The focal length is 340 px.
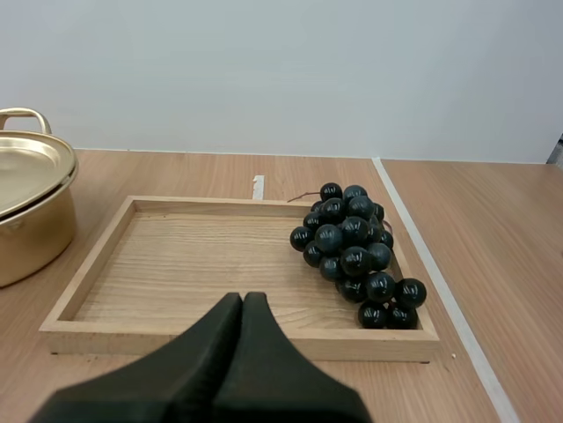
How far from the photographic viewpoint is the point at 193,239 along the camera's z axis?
319mm

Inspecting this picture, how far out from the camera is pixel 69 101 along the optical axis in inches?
17.23

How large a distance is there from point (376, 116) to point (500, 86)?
16.0cm

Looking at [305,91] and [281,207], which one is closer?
[281,207]

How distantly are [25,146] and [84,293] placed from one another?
0.174 metres

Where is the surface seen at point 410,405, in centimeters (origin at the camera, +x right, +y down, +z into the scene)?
(7.9, 12.0, 21.2)

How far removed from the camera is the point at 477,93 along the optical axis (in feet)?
1.441

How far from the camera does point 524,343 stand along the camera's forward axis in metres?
0.252

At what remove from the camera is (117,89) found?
429 mm

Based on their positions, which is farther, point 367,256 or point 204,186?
point 204,186

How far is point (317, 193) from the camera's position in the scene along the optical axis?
1.339ft

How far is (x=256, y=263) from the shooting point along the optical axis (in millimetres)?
297

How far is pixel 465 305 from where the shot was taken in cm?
27.9

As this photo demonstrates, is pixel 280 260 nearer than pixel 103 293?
No

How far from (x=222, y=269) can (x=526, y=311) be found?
0.254 meters

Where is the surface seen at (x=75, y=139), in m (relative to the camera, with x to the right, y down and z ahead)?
(-0.289, -0.104, 0.468)

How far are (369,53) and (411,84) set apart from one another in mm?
70

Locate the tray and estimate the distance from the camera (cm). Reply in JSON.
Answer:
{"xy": [193, 265], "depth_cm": 29.1}
